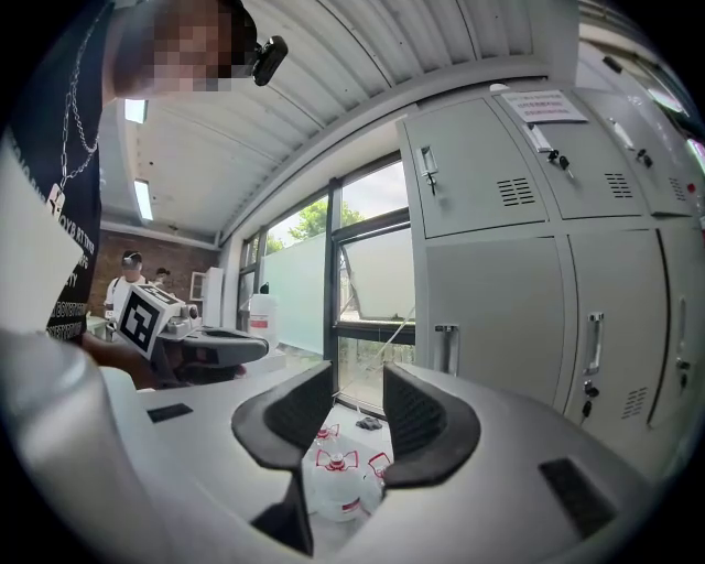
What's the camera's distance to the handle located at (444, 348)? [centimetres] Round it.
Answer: It's 27cm away.
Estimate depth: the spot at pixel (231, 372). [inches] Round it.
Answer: Close to 7in.
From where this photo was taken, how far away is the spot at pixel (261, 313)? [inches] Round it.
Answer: That's 48in.
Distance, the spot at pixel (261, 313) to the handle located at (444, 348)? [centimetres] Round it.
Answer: roughly 134cm
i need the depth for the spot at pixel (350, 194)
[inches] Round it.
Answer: 63in or so.
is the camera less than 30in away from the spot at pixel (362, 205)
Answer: no
